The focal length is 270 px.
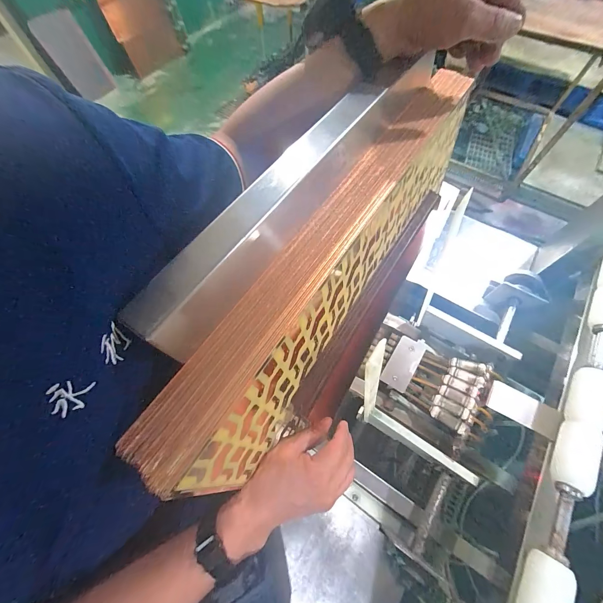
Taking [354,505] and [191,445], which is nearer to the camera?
[191,445]

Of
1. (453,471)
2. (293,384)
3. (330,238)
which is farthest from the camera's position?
(453,471)

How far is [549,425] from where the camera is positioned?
0.43 meters

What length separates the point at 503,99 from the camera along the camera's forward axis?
6.555ft

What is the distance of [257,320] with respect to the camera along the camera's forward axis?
23.6cm

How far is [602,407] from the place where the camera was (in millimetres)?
386

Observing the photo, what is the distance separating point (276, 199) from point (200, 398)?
173 mm

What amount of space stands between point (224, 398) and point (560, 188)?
7.594ft

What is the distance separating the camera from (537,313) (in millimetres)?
653

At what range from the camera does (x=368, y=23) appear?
0.29m

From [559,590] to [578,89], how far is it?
263.7 cm

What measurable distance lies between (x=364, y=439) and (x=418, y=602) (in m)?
0.28

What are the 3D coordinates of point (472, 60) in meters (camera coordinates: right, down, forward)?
(0.210, -0.296, 0.334)

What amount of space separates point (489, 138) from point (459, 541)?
2.34 meters

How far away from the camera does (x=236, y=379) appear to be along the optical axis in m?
0.21

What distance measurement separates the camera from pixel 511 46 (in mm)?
1698

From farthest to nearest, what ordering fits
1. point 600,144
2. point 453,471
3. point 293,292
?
1. point 600,144
2. point 453,471
3. point 293,292

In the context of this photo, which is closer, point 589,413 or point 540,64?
point 589,413

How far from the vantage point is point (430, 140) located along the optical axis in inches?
13.74

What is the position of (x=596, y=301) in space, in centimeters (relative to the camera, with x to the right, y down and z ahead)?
(51.5, 0.0, 47.5)

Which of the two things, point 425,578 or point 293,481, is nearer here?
point 293,481

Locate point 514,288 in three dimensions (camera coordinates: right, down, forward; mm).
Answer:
(493, -31, 630)

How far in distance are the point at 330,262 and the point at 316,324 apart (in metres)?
0.07
